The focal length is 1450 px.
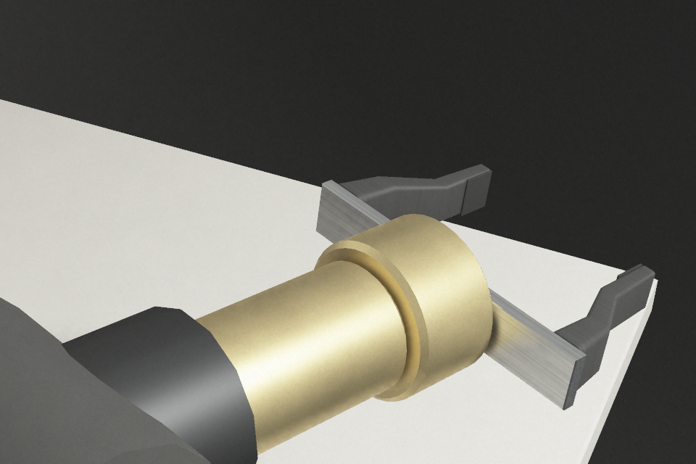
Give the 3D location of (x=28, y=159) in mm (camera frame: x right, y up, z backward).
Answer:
(-224, 51, -1019)

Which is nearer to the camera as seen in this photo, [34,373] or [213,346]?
[34,373]

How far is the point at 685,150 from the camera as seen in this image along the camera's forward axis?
2358 millimetres

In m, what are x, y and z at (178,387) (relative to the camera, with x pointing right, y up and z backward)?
(-0.051, -0.047, -0.440)

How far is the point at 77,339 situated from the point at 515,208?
1.780 meters

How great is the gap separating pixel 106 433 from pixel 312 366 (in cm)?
10.0

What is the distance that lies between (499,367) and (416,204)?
0.930 feet

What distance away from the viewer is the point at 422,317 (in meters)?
0.504

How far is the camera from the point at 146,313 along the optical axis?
47.0 centimetres

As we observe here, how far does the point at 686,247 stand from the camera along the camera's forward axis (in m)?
2.138

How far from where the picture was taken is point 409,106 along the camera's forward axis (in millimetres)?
2437

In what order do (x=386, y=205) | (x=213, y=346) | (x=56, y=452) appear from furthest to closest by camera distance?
(x=386, y=205), (x=213, y=346), (x=56, y=452)

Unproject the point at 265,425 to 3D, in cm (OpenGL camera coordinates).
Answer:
(-2.7, -6.2, -47.0)

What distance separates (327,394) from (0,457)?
5.12 inches

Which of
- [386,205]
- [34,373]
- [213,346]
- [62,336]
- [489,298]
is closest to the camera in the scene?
[34,373]

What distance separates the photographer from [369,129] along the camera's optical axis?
7.779 feet

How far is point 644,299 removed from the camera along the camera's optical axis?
56.8cm

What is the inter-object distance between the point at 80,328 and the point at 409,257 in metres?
0.406

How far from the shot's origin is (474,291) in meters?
0.520

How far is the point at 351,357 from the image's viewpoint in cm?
49.1

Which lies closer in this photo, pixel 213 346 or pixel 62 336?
pixel 213 346

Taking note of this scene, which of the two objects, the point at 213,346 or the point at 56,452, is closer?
the point at 56,452

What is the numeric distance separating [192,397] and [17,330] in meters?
0.056
